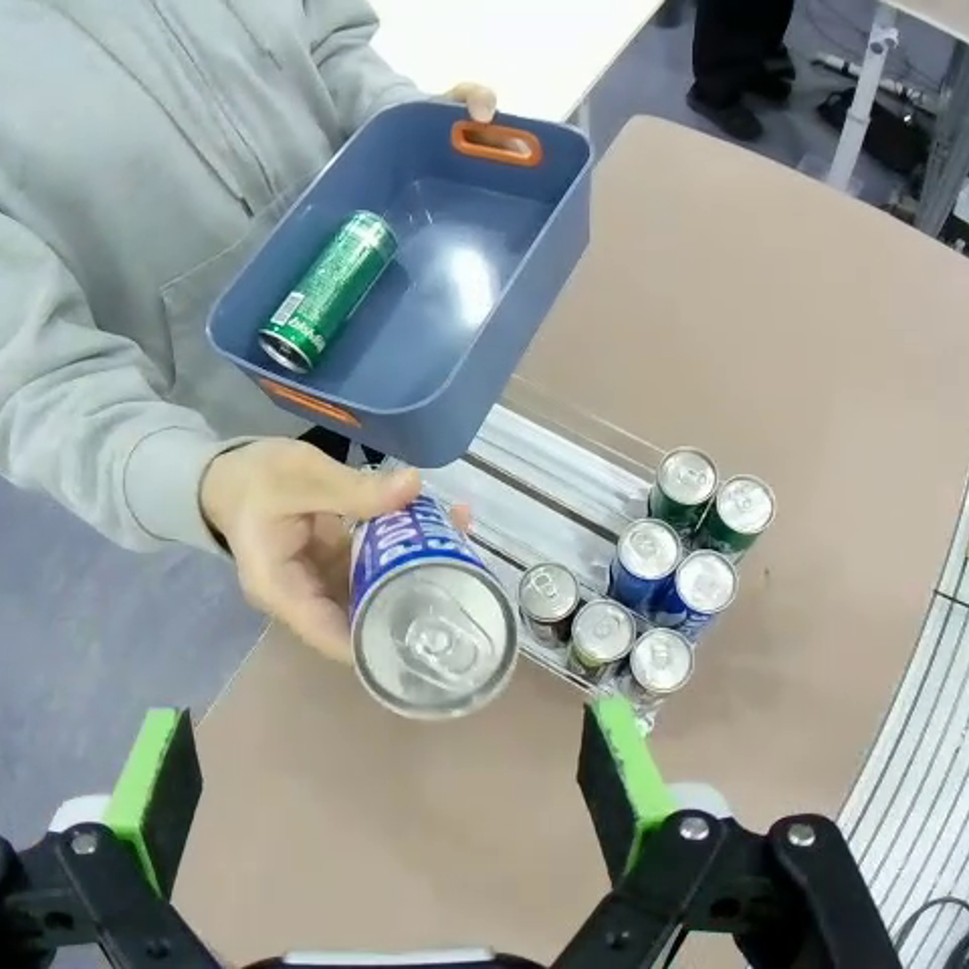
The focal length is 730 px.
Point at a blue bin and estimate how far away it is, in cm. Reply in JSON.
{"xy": [489, 223], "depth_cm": 58.3}
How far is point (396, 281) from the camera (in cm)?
58.4
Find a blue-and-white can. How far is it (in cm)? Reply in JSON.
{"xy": [651, 550], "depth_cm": 55.9}
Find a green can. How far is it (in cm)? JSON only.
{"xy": [358, 253], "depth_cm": 54.2}
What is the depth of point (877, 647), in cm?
60.6
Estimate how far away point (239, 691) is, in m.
0.73
